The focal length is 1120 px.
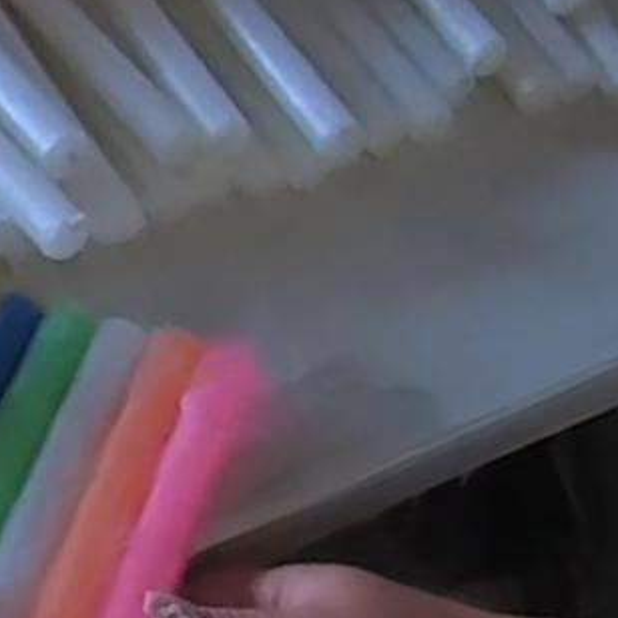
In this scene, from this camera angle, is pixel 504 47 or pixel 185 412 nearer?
pixel 185 412

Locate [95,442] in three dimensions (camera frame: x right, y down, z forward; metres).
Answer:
(-0.082, 0.051, 0.425)

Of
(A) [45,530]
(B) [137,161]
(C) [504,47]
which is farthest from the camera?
(C) [504,47]

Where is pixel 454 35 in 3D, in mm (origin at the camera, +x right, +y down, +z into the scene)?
(71, -133, 574)

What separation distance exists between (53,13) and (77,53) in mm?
28

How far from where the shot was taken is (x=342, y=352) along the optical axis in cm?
51.0

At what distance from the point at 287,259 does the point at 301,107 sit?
6.9 cm

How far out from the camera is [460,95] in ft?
1.856

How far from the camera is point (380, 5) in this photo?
1.948ft

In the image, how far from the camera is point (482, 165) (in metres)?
0.556

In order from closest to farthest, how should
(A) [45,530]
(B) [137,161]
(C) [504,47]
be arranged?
1. (A) [45,530]
2. (B) [137,161]
3. (C) [504,47]

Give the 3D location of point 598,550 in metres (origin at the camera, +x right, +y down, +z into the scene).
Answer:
(0.268, 0.223, 1.021)

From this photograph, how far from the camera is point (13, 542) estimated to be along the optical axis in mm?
396

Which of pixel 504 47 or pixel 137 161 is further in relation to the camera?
pixel 504 47

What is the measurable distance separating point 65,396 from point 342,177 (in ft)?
0.587

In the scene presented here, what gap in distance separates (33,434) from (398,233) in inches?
8.03

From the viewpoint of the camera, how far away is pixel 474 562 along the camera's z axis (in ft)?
3.176

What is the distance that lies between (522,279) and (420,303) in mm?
50

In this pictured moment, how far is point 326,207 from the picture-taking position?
1.759 feet

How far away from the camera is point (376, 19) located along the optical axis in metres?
0.589

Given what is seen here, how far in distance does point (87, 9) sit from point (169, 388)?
0.224 meters

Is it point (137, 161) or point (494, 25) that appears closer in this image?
point (137, 161)

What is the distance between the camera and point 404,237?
54.0 cm
